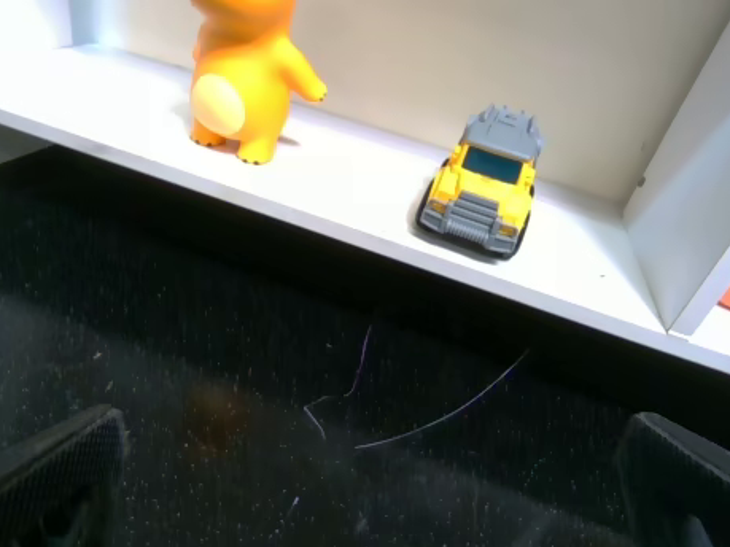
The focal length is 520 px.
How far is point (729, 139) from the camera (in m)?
0.29
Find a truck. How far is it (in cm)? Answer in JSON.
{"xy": [484, 177], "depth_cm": 29.6}
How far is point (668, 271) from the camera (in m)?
0.30
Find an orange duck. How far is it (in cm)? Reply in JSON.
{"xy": [242, 81], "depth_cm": 31.6}
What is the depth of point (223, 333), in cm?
34.6
